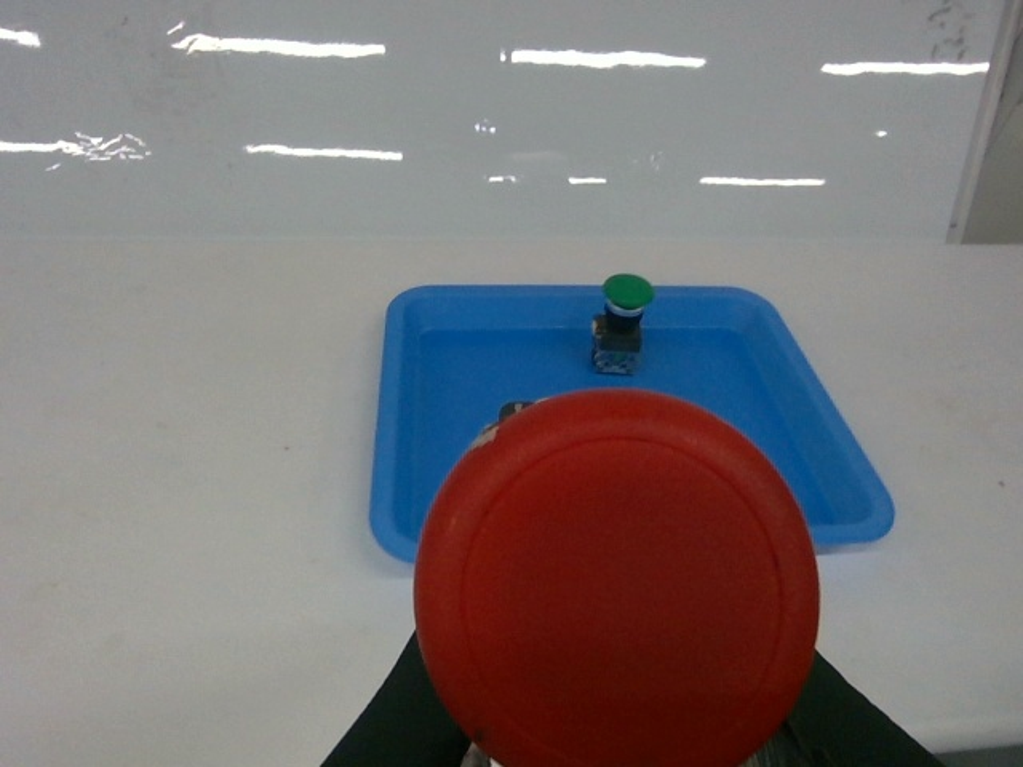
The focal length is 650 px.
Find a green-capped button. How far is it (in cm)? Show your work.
Position in the image: (627, 291)
Opposite edges: (605, 291), (652, 291)
Size in pixels = 652 - 605 = 47 px
Actual size ~ 3.6 cm
Depth = focal length * actual size / size in pixels = 650 * 3.6 / 47 = 49.8 cm
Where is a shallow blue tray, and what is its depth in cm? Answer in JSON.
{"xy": [470, 350], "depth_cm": 52.4}
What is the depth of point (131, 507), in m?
0.406
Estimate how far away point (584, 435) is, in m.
0.065
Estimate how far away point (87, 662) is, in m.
0.339
